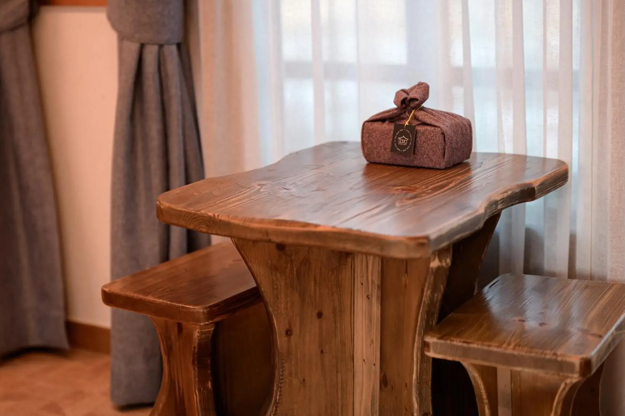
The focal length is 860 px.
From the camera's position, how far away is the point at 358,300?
175 centimetres

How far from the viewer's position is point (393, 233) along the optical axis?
1.36 m

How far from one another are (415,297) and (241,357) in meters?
0.64

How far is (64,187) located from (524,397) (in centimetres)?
174

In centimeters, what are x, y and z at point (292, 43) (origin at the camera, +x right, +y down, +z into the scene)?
(-6, -45, 233)

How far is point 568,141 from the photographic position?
202cm

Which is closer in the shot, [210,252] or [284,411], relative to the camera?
[284,411]

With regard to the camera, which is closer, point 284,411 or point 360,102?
point 284,411

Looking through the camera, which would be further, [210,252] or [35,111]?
[35,111]

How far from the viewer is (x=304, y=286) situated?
1752 mm

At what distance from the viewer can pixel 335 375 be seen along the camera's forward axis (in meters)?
1.80

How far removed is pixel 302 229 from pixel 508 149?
864 mm

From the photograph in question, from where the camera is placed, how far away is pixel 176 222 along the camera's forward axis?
1.59 m

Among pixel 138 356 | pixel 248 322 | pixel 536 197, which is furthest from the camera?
pixel 138 356

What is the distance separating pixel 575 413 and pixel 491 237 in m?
0.42

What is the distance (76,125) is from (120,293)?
96 cm

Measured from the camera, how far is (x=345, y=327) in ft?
5.81

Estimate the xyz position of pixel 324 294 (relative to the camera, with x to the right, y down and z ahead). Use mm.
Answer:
(23, 176, 1759)

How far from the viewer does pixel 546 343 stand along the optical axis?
155cm

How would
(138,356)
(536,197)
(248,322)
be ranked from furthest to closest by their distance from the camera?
(138,356), (248,322), (536,197)

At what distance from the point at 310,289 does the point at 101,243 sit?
125 centimetres

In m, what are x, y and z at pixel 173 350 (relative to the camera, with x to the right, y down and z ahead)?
(-0.32, 0.33, 1.98)

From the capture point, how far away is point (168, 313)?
1.91m
